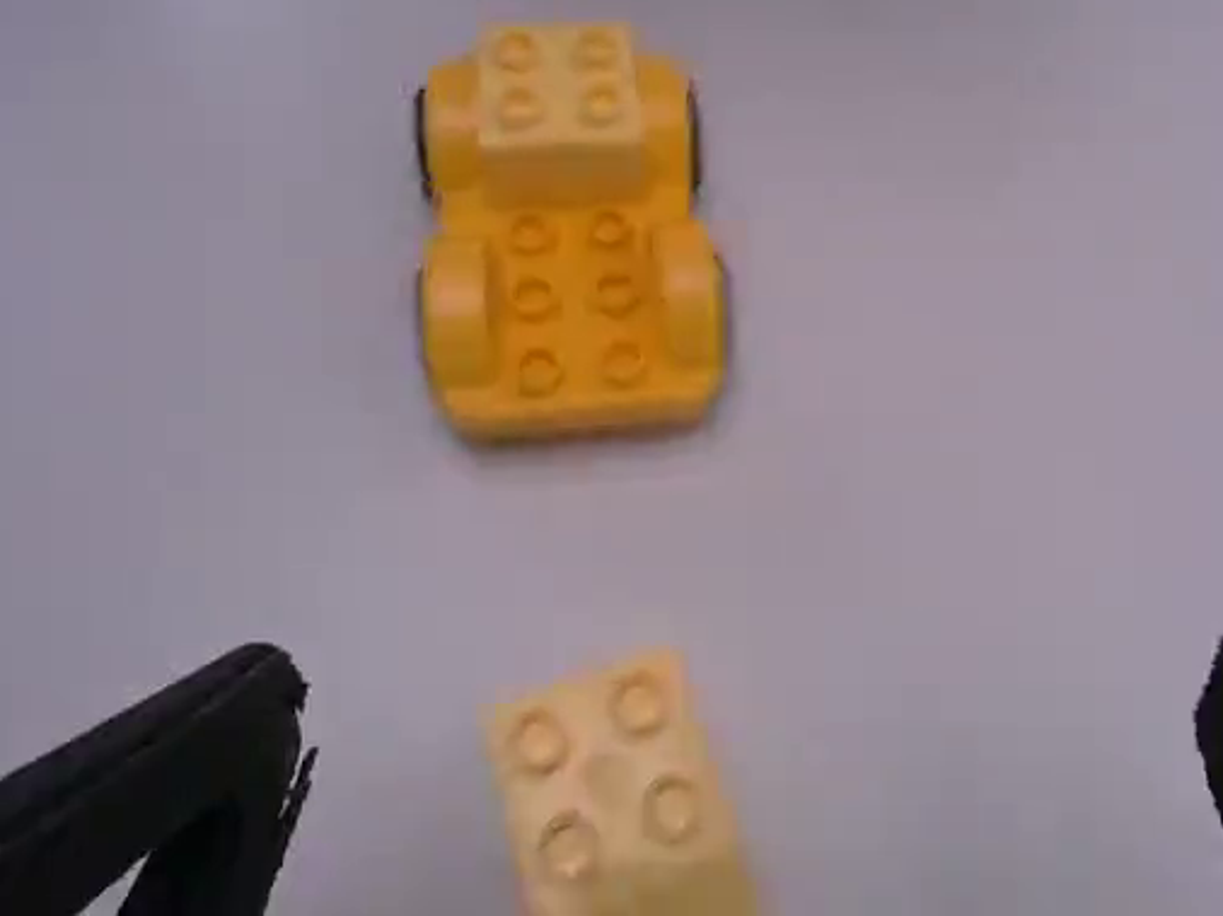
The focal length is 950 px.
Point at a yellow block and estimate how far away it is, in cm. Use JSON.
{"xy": [619, 820], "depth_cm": 14.5}
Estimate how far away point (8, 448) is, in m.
0.182
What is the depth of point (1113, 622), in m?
0.191
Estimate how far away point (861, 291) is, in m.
0.226
